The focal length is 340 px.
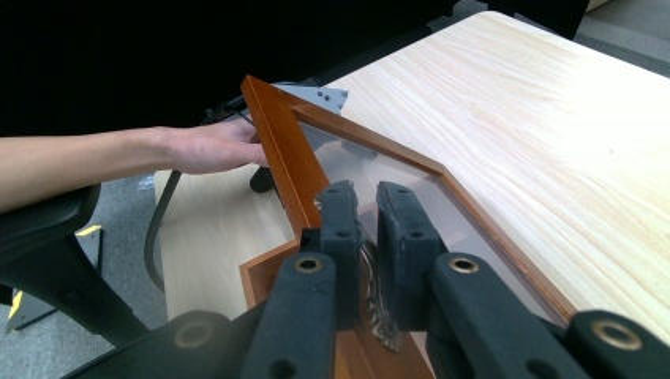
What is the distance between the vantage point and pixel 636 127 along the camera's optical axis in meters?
0.354

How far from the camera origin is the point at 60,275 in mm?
410

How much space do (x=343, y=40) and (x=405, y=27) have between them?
295 millimetres

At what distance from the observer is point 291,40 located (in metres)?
1.147

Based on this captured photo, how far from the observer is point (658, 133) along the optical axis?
0.344 m

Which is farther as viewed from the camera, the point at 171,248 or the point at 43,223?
the point at 171,248

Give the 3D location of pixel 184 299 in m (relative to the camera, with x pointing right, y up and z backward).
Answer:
(-0.156, -0.114, -0.354)

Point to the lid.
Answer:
(277, 149)

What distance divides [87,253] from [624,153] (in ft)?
5.481

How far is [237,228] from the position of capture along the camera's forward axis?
1.307 feet

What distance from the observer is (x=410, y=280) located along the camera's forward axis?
0.266ft

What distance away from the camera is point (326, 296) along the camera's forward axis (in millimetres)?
62

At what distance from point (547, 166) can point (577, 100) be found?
0.113 metres

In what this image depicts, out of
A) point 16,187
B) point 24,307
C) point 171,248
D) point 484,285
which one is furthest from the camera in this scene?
point 24,307

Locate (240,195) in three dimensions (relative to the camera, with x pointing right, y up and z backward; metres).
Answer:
(-0.118, -0.007, -0.432)

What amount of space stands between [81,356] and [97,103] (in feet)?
2.661

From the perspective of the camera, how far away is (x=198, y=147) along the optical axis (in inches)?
12.89

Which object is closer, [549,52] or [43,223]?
[43,223]
